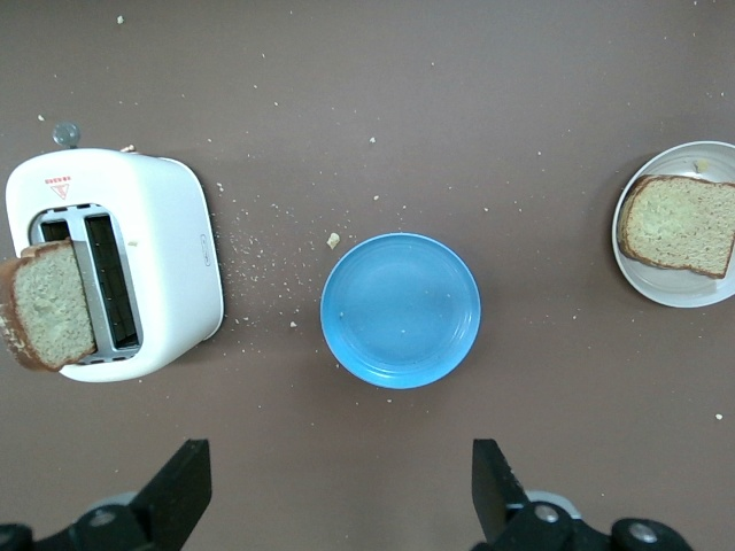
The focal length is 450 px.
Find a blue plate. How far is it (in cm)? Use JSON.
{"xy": [400, 310], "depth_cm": 56.7}
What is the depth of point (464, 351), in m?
0.556
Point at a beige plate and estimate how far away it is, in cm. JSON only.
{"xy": [677, 289], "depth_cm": 55.2}
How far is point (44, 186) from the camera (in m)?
0.395
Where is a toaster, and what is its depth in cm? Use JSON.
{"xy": [149, 254], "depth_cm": 41.1}
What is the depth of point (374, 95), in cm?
53.2
